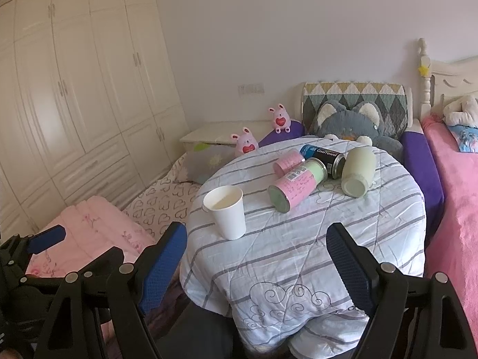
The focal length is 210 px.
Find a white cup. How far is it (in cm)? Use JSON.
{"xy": [228, 208], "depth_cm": 34.6}
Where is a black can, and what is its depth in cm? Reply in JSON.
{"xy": [332, 159], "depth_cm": 47.0}
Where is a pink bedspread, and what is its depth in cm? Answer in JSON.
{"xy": [96, 226], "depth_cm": 82.4}
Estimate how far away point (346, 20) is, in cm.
98.8
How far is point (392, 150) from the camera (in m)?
0.860
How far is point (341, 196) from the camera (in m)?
0.436
